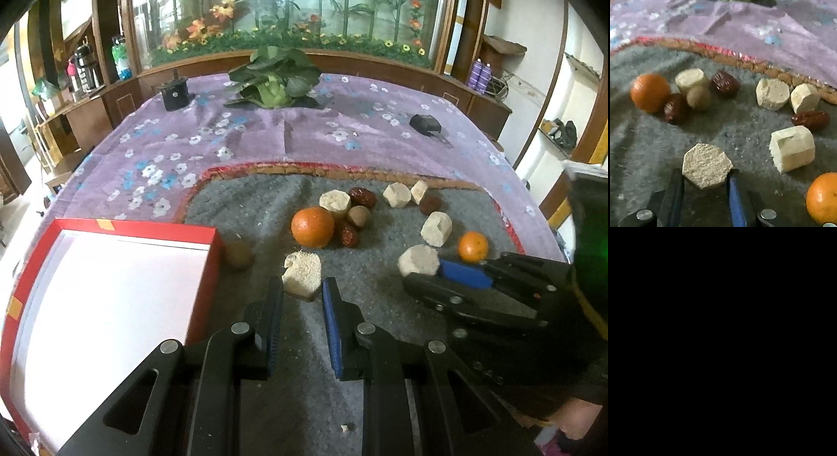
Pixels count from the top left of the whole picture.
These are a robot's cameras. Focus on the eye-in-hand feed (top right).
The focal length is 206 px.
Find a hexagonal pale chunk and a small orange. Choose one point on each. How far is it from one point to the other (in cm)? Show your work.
Hexagonal pale chunk: pixel (707, 167), depth ≈ 11.7 cm
Small orange: pixel (831, 197), depth ≈ 9.3 cm
Offset in the image plane ≈ 7.1 cm
Depth offset = 11.7 − 9.3 = 2.4 cm
Total distance = √(offset in the image plane² + depth offset²) = √(7.1² + 2.4²) = 7.5 cm
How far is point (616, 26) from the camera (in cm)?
34.6
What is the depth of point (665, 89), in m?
0.165
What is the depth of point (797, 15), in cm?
29.8
